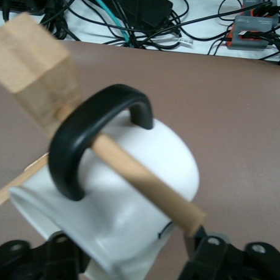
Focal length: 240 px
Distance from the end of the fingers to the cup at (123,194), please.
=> approx. 64 millimeters
